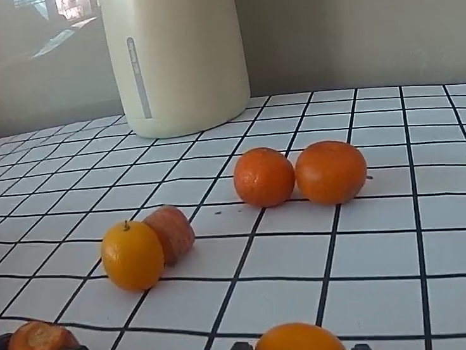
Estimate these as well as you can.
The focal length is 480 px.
1. Is the round orange at (329, 168) less than 3.8 inches wide? Format: JSON
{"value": true}
2. Determine whether the round orange at (329, 168) is down or up from the cream thermos jug in the image. Format: JSON
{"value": "down"}
3. Imagine someone sliding the cream thermos jug over to the round orange at (329, 168). Right or left, in the image? Format: JSON
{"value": "right"}
